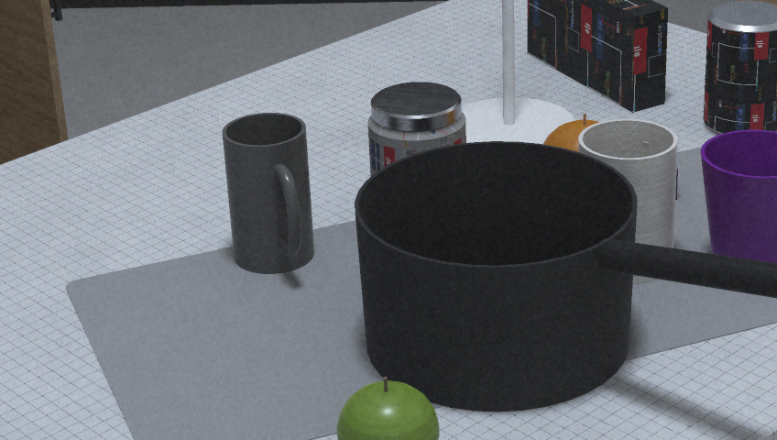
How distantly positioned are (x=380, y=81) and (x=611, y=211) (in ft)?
1.675

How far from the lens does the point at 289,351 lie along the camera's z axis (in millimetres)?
1255

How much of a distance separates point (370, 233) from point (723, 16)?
0.516 metres

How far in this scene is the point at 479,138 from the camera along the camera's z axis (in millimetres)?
1546

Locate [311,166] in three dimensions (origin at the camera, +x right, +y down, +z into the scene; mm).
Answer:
(-70, -49, 1542)

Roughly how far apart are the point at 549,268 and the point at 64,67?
322.4 cm

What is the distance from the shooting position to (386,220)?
1.274m

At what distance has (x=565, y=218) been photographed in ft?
4.259

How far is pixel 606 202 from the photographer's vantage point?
1.258 m

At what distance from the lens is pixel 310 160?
1.553m

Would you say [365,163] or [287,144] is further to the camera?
[365,163]

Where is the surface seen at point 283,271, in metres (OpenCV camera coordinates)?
(-0.084, 0.041, 1.363)

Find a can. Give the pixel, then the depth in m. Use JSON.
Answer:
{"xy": [741, 67], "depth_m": 1.520}

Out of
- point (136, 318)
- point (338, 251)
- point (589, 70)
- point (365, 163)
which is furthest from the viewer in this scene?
point (589, 70)

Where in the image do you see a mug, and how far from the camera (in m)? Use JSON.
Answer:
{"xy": [268, 192], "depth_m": 1.329}

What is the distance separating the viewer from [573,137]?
1.410 metres

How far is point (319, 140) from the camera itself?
1592mm

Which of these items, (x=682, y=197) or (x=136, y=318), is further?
(x=682, y=197)

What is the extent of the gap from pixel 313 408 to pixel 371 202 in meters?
0.163
